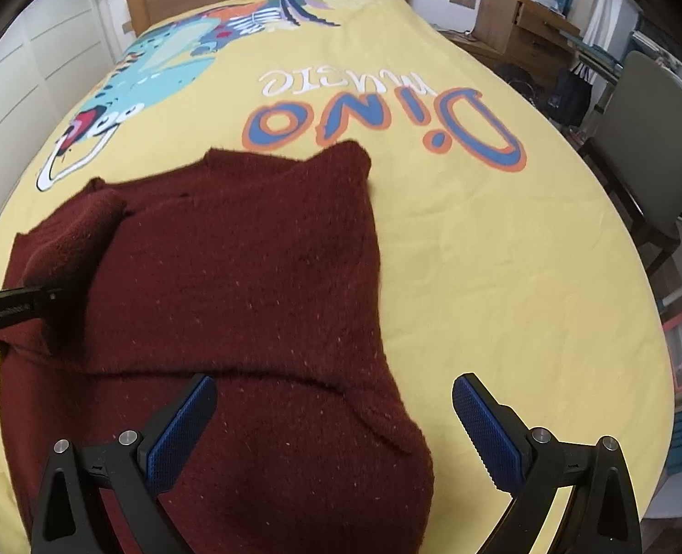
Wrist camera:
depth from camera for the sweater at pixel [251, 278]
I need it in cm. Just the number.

18.3

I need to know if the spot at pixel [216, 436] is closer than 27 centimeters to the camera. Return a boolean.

true

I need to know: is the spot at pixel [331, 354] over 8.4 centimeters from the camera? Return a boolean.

true

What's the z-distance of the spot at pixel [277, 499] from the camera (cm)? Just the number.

12.2

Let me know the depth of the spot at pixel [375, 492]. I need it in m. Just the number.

0.126

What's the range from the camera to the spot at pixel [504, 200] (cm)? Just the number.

23.8

